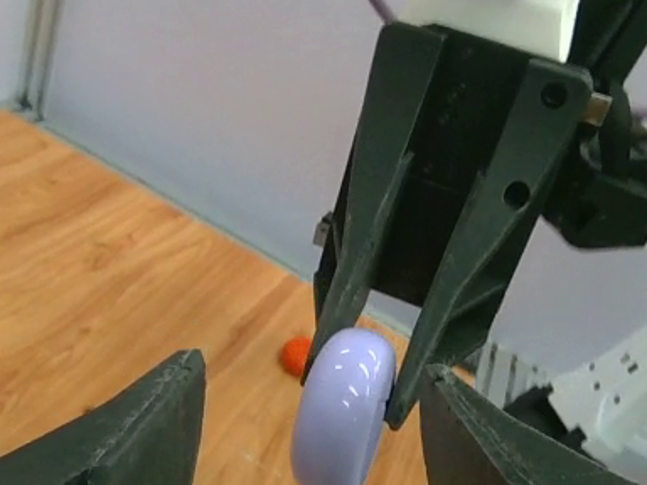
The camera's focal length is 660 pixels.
How far is the spot at column 361, row 63 from me, looking through this camera? (Unit: mm) -> 797 mm
How much distance lies between the spot at column 410, row 21 and the spot at column 361, row 63, point to point? (Unit: mm) -> 577 mm
Estimate depth: the spot at column 381, row 288. (Unit: mm) -> 261 mm
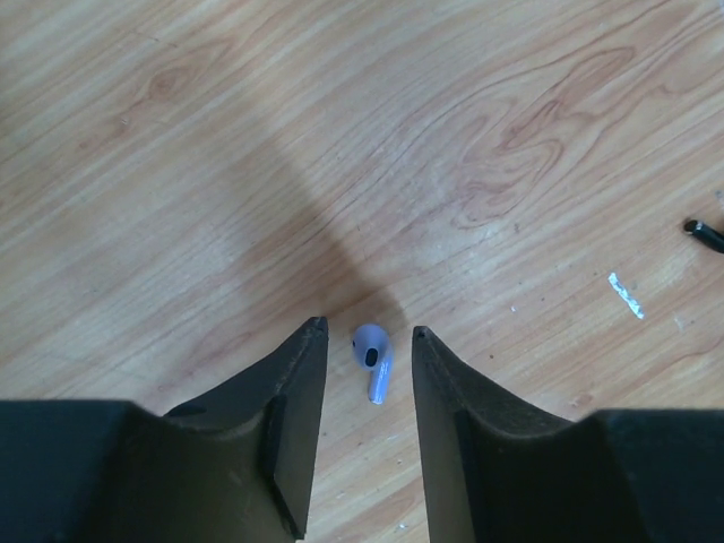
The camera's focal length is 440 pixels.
How far is the spot at column 278, row 120 from me, looking through this camera? (Unit: mm) -> 134 mm
How much distance lies between the spot at column 661, row 78 and the spot at column 681, row 162, point to point? (Unit: mm) -> 32 mm
Estimate depth: the spot at column 661, row 78. (Unit: mm) -> 150 mm
